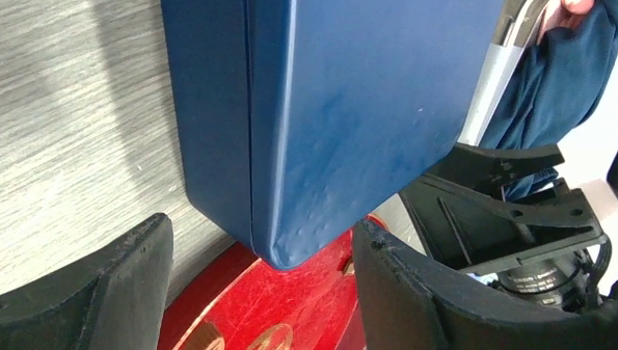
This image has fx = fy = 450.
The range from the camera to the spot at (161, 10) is 179 millimetres.
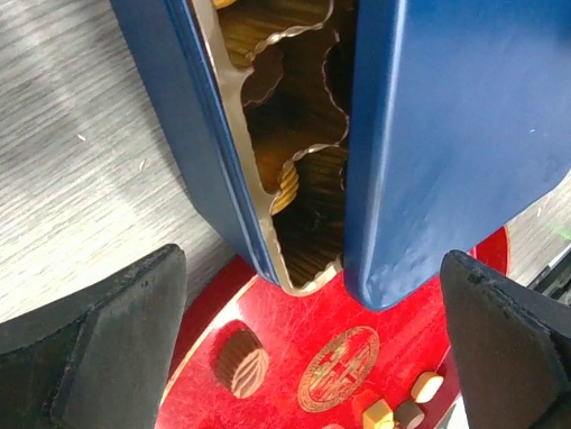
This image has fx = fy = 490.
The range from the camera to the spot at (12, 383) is 69 millimetres.
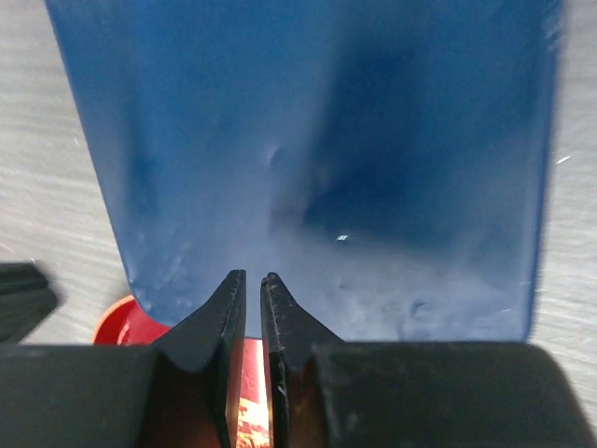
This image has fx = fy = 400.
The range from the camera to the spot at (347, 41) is 138 millimetres.
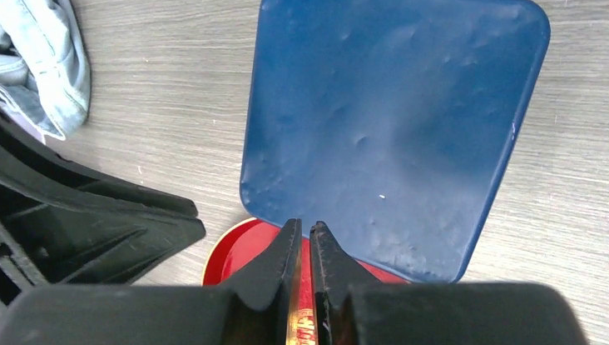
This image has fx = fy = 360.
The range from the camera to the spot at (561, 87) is 234 millimetres.
